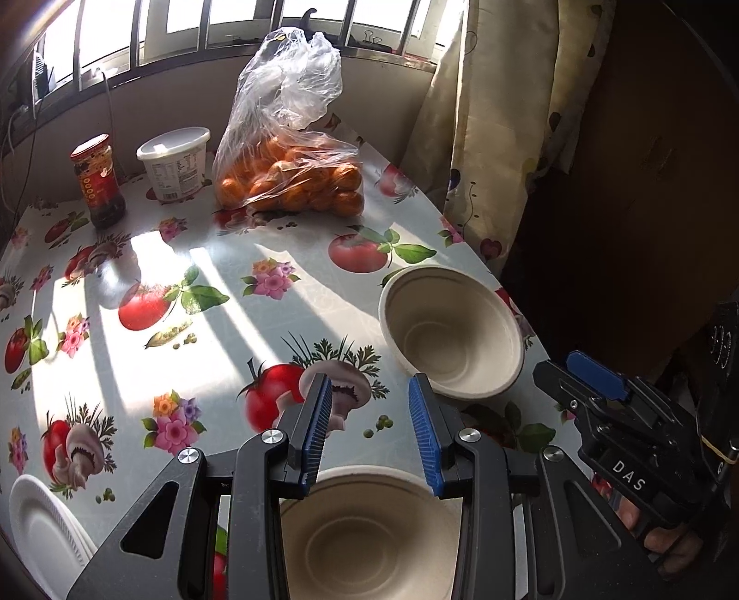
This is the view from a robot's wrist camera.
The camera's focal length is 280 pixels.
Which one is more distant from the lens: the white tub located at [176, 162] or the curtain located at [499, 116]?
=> The curtain lies farther out.
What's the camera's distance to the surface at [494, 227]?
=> The depth is 46.9 cm.
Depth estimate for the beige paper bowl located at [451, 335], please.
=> 27.1 cm from the camera.
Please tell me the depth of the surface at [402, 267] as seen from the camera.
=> Roughly 32.2 cm from the viewpoint.
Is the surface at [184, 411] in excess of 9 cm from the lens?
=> Yes
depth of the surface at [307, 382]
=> About 22.1 cm.
